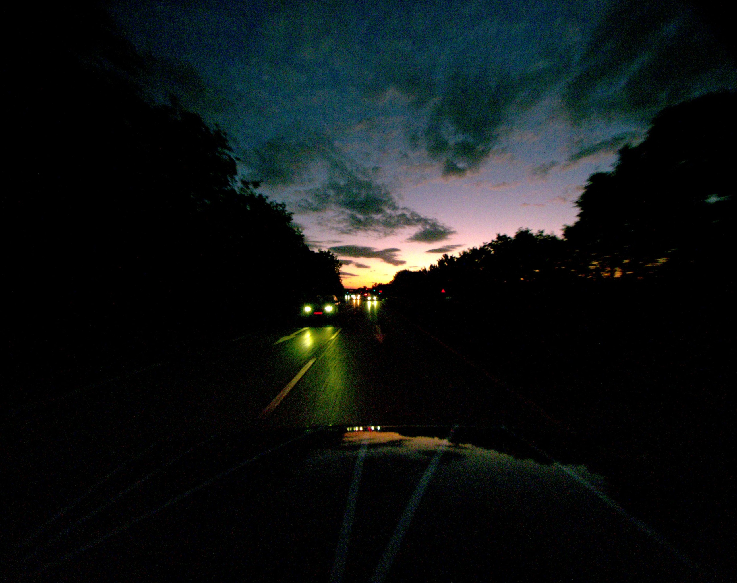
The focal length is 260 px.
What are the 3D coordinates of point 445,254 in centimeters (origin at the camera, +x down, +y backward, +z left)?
(-908, -5967, -1747)

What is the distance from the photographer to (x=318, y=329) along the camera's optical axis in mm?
12816

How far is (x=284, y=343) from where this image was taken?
9.28 metres

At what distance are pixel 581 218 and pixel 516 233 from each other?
11.3 m

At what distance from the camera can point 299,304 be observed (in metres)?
39.8

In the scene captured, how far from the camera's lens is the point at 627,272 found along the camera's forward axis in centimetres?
1872

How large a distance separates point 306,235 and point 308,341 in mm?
30857

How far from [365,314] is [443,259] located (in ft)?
143

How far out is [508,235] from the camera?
34.2 m

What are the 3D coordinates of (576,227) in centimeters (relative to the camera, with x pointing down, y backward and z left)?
(-514, -1992, -1590)

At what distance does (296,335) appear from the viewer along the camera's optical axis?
1112cm

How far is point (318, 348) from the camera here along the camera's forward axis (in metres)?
8.35

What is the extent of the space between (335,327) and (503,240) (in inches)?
1169

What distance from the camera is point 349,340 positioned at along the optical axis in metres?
9.77

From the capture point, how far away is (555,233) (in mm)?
24071

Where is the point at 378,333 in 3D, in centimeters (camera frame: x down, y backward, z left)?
(167, -1110, -35)
